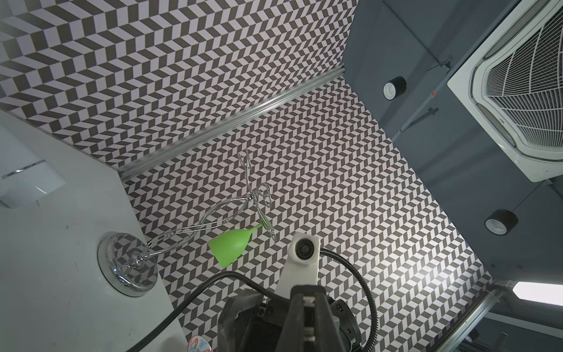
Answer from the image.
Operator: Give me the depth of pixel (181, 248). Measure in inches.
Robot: 25.9 inches
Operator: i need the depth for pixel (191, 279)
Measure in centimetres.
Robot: 63.3 centimetres
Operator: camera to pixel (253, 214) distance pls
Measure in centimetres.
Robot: 70.5 centimetres
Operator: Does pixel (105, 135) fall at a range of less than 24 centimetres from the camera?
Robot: no
